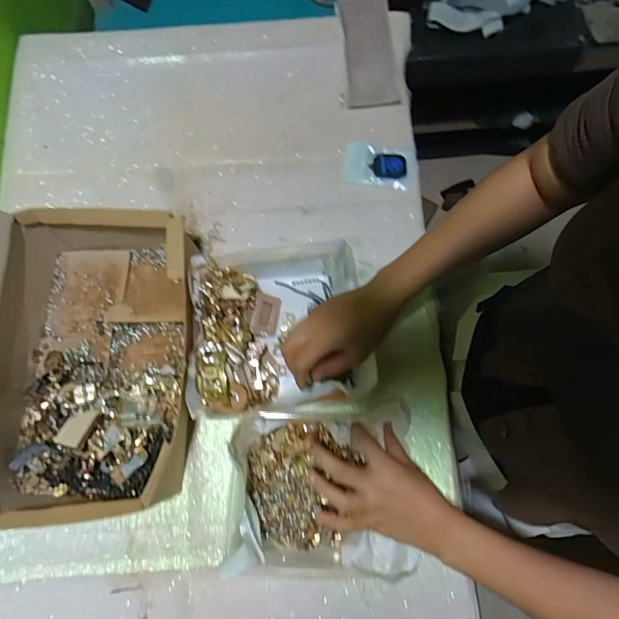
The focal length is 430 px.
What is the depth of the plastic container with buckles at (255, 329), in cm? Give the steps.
Endpoints: (188, 370), (377, 370)
Actual size ≈ 23.4 cm
Size in the image = 377 - 188 = 189 px
Depth = focal length · actual size / size in the image = 430 · 23.4 / 189 = 53.2 cm
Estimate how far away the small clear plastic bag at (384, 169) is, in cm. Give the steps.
Endpoints: (344, 161), (414, 171)
Actual size ≈ 10.4 cm
Size in the image = √((414 - 344)² + (171 - 161)²) = 71 px
Depth = focal length · actual size / size in the image = 430 · 10.4 / 71 = 63.0 cm
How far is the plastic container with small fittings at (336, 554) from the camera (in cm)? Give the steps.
Endpoints: (223, 561), (418, 560)
Actual size ≈ 21.1 cm
Size in the image = √((418 - 223)² + (561 - 560)²) = 195 px
Depth = focal length · actual size / size in the image = 430 · 21.1 / 195 = 46.5 cm
